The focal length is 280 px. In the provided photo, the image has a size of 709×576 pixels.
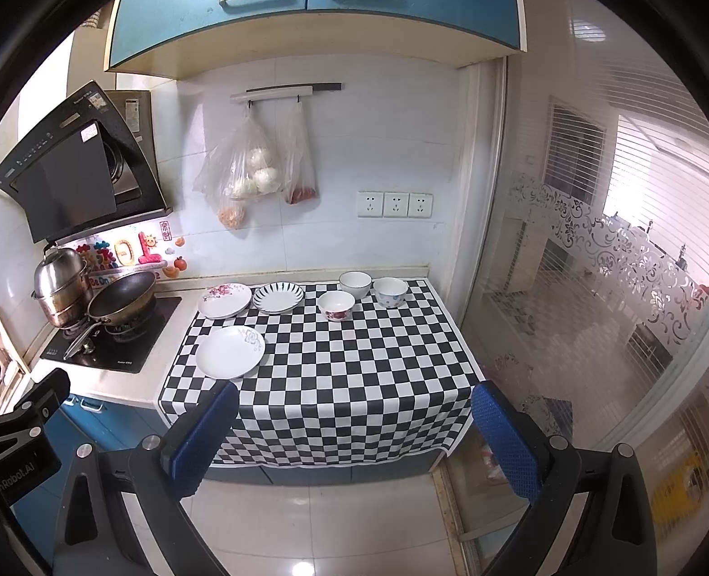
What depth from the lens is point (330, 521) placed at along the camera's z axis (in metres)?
0.92

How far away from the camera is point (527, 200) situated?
618 mm

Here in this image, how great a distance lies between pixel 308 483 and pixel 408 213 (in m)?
1.21

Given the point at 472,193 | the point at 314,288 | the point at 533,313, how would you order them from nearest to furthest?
the point at 533,313 < the point at 472,193 < the point at 314,288

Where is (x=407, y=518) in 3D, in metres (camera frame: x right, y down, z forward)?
(0.241, 1.044, 0.935)

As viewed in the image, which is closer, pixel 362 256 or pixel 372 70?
pixel 372 70

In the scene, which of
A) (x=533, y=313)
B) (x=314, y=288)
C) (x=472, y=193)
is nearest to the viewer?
(x=533, y=313)

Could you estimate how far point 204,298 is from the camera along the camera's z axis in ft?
3.18

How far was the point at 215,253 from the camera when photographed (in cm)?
99.8

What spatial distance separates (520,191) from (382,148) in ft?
1.53

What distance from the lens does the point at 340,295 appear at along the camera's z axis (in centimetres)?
96.0

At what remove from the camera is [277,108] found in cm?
73.1

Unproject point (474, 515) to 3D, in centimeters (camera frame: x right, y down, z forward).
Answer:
(47.2, 88.3, 74.7)

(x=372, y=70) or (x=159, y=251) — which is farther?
(x=159, y=251)

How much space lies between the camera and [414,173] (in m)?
0.91

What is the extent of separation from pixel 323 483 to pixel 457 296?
3.293ft

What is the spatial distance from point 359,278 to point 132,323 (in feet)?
2.82

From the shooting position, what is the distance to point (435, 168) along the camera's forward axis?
35.60 inches

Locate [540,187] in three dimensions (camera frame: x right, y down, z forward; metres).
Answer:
(0.462, -0.258, 0.556)

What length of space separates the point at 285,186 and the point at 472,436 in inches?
43.56

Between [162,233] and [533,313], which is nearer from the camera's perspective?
[533,313]

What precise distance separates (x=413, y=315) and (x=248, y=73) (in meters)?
0.99

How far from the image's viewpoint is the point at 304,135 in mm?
778
